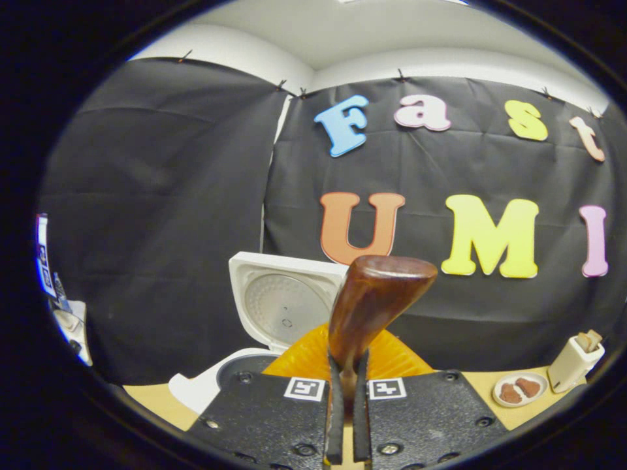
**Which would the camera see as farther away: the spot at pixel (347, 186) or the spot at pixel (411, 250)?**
the spot at pixel (347, 186)

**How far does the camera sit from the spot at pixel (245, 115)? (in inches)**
about 38.6 inches

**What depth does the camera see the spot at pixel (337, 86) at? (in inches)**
about 32.7 inches

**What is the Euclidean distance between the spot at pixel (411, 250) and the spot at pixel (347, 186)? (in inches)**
about 14.3 inches

